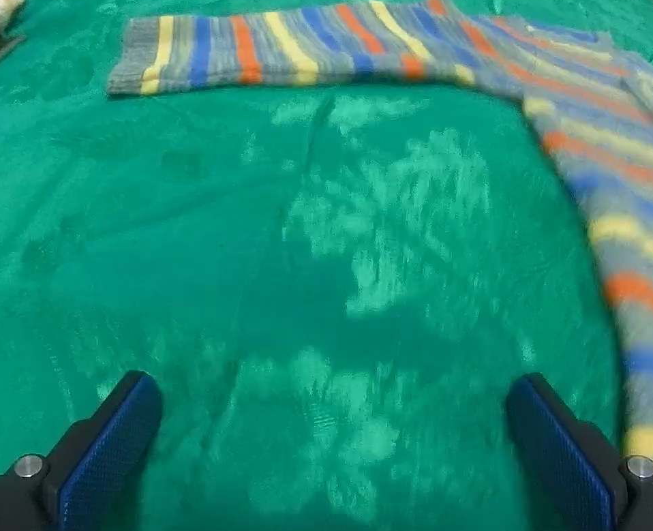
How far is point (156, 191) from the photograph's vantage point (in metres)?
0.15

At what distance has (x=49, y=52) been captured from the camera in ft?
0.83

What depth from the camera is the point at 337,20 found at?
0.26 meters

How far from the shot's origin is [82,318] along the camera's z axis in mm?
116

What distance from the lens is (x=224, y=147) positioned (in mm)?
168

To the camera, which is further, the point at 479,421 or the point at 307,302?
the point at 307,302

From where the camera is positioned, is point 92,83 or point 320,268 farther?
point 92,83

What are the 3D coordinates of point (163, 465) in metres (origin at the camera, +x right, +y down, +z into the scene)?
(-0.042, 0.051, 0.093)

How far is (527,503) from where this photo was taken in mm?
88

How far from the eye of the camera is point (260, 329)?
0.387ft

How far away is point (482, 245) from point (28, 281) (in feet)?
0.53

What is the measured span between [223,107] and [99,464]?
0.17 meters

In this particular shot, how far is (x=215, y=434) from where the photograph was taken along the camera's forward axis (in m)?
0.10

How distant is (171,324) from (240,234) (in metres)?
0.04

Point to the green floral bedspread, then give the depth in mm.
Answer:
(214, 228), 141 mm

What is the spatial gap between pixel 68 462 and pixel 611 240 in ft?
0.58

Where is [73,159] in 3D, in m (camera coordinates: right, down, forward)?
(-0.117, -0.048, 0.164)

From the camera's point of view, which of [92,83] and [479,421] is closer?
[479,421]
